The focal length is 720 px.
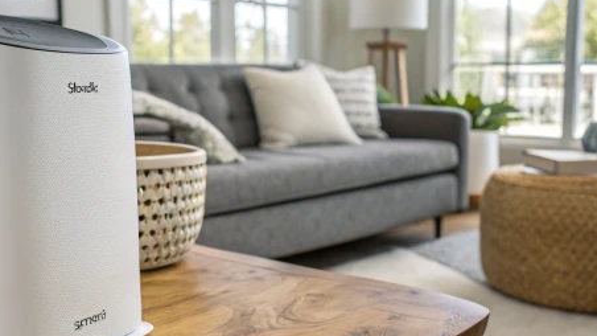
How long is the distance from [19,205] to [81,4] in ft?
9.05

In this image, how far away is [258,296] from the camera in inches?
29.7

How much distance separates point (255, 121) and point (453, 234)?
1055 millimetres

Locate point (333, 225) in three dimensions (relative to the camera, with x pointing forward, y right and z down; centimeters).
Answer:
(263, 13, 21)

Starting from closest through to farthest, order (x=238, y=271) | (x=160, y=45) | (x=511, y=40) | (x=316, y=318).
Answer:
(x=316, y=318), (x=238, y=271), (x=160, y=45), (x=511, y=40)

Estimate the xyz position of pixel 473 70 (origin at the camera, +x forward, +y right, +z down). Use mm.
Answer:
(4799, 1175, -653)

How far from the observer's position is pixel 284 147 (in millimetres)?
2926

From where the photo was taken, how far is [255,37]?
4.20m

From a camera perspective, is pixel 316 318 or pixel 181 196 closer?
pixel 316 318

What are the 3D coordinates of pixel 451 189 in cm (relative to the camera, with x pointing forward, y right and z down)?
(323, 68, 10)

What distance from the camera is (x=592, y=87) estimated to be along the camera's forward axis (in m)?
4.41

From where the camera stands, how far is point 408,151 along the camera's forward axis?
2.94 m

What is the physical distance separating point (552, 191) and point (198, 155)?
1.53m

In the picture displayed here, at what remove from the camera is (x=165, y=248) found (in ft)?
2.81

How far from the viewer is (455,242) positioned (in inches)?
123

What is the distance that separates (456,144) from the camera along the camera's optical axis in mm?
3251

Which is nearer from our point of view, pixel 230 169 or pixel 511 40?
pixel 230 169

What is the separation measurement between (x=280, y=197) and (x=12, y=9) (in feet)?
4.46

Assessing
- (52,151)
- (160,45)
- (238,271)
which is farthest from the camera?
(160,45)

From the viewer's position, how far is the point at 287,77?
3093 mm

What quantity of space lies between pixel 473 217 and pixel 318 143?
1148 millimetres

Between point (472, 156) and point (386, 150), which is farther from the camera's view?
point (472, 156)

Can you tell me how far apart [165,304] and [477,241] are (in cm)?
259
